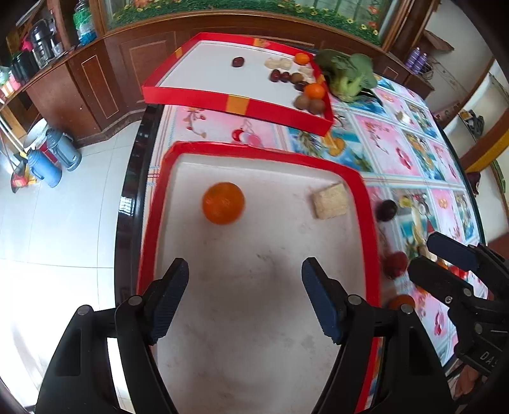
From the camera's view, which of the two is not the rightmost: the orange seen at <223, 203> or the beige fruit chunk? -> the orange
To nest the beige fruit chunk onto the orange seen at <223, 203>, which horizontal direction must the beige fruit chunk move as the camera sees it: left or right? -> left
